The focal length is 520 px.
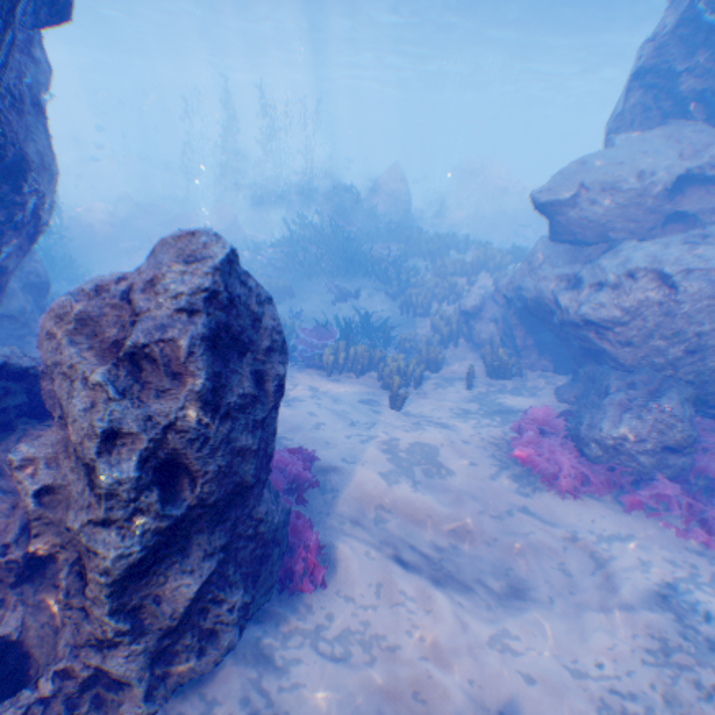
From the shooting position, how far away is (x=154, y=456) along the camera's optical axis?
374cm

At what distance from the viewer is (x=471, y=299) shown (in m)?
13.7

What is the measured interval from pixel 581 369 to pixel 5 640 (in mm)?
10409

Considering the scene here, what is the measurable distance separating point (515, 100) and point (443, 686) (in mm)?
67813

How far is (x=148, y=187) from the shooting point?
1660 inches

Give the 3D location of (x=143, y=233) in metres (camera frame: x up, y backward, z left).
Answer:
(5.58, -24.34, 9.92)

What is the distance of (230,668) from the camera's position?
4.86 meters

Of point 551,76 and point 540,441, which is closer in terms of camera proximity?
point 540,441

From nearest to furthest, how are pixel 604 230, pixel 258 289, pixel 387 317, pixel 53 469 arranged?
1. pixel 53 469
2. pixel 258 289
3. pixel 604 230
4. pixel 387 317

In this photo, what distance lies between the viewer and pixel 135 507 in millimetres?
3591

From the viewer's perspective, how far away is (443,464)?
862 centimetres

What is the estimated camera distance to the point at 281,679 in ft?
16.2

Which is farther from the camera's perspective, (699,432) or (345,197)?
(345,197)

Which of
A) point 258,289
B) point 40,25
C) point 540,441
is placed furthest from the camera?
point 540,441

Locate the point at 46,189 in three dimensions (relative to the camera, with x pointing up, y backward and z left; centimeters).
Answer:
(218, -693, 411)

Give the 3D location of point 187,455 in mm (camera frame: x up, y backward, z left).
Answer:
(-767, -3925, 1314)

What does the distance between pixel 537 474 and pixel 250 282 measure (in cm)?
625

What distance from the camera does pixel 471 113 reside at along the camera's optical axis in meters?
78.6

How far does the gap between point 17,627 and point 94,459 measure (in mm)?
1963

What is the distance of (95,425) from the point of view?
3.55m

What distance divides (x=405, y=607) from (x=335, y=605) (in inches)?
34.8

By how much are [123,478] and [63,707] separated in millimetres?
2065
